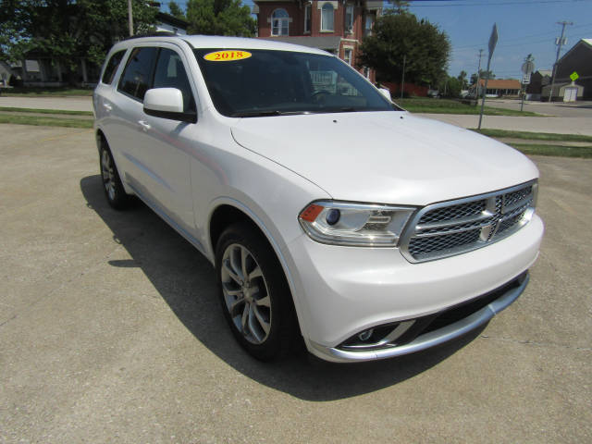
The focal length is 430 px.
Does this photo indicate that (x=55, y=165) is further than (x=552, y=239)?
Yes

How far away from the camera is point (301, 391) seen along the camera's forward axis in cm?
224

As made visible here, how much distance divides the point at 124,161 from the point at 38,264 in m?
1.21

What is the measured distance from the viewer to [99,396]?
215 centimetres

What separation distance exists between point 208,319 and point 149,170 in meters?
1.39

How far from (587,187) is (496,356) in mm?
5114

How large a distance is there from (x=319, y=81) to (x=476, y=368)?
240cm

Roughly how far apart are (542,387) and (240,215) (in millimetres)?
1881

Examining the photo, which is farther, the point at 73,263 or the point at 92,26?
the point at 92,26

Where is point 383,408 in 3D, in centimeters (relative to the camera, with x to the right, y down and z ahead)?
(43, 93, 212)

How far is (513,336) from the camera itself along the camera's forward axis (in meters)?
2.74

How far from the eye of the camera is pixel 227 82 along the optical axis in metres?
2.88

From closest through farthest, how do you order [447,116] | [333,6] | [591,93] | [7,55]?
1. [447,116]
2. [7,55]
3. [333,6]
4. [591,93]

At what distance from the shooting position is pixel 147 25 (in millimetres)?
32125

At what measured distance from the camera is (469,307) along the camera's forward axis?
2188 mm

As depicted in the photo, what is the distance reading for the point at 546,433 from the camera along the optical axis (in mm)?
1991

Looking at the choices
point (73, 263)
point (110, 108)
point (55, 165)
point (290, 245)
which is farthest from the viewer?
point (55, 165)

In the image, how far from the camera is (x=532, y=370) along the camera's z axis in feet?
7.96

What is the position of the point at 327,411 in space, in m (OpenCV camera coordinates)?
(0.16, 0.93, 2.11)

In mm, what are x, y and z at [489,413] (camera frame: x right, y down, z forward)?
(957, 943, 2109)

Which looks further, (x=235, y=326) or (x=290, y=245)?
(x=235, y=326)

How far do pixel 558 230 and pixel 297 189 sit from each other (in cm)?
390

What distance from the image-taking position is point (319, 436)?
195cm
